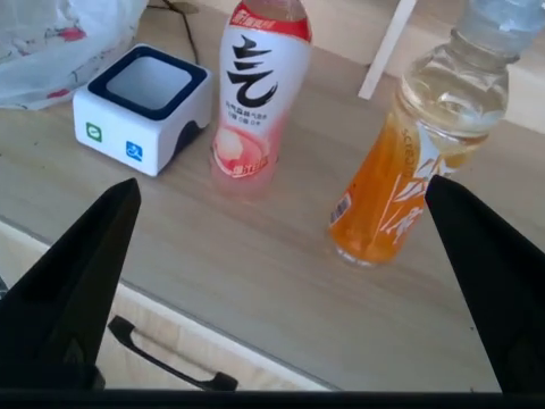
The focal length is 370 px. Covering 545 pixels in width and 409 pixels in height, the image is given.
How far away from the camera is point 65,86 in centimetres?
39.9

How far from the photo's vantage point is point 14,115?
38.3 centimetres

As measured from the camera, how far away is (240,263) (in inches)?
12.93

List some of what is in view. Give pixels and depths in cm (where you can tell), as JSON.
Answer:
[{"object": "orange-drink bottle", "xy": [409, 159]}, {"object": "white barcode scanner", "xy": [142, 108], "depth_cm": 33.9}, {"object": "open white shopping bag", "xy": [10, 41], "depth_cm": 46.8}, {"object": "pink peach-drink bottle", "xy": [254, 92], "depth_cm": 26.8}]

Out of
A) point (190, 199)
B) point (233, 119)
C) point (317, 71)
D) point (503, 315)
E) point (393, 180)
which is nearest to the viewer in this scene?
point (503, 315)

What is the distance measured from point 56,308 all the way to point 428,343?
31.8 centimetres

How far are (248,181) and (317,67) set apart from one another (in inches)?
12.28

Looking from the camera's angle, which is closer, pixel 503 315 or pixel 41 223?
pixel 503 315

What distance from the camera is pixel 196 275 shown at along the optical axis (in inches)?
12.29

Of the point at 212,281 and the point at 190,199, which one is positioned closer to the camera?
the point at 212,281

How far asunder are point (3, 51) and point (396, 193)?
1.626 ft

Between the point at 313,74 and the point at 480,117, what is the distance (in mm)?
374

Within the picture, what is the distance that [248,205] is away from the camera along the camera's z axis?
0.371 meters

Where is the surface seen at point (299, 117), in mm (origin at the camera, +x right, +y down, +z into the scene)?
(32, -111, 480)

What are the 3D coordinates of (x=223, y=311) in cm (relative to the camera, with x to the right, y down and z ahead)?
(-4.1, 8.6, 29.8)

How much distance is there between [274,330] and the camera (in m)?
0.297

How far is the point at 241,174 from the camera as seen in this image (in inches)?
12.95

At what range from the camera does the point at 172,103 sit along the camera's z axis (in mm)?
350
